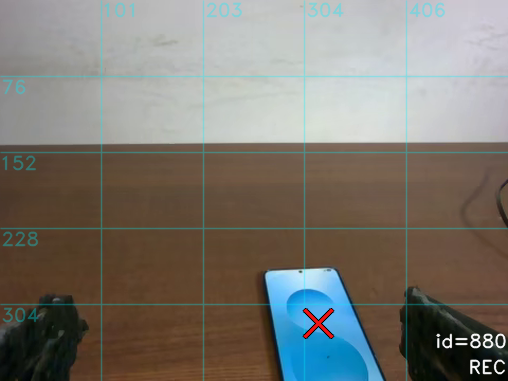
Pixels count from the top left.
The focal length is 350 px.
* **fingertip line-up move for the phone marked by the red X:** 0.07 m right / 0.16 m down
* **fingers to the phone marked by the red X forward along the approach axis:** 0.14 m
